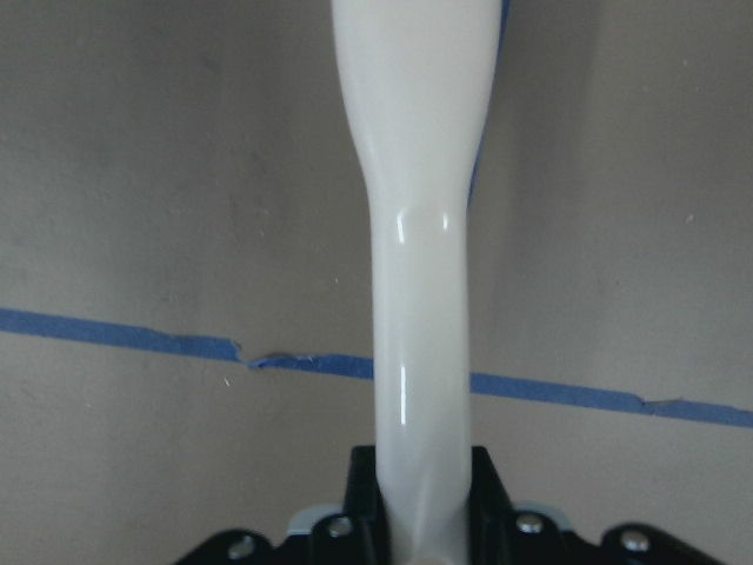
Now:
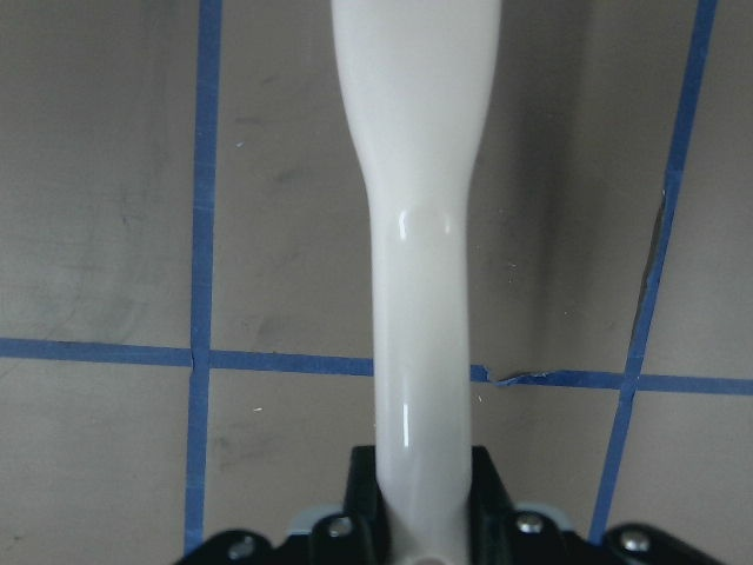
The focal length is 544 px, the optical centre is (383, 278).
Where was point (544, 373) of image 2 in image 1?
[309, 356]
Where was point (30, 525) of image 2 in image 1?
out of view
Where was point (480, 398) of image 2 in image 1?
[227, 381]
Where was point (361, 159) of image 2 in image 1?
moved
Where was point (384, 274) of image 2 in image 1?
moved
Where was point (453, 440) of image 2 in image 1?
moved
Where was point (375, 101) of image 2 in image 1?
moved
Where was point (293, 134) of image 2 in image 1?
out of view
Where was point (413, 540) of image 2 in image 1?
moved
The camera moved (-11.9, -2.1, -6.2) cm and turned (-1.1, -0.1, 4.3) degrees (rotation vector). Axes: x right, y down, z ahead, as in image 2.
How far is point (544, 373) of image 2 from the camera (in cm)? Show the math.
Same point in image 1: (309, 356)
Lens distortion: small
Corrected for the turn = (309, 356) rotated by (1.1, 0.1, -4.3) degrees = (316, 351)
Disparity in x = 316 − 544 = -228 px
Pixels from centre = 316 − 383 = -67 px
Depth = (focal length × move right − pixels from centre × move ahead) ÷ disparity = (544 × (-11.9) − (-67) × (-6.2)) ÷ (-228) = (-6473.6 − 415.4) ÷ (-228) = -6889 ÷ (-228) = 30.2 cm
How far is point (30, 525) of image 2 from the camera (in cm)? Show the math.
Same point in image 1: out of view, so can't triangulate
Depth ≈ 29.2 cm
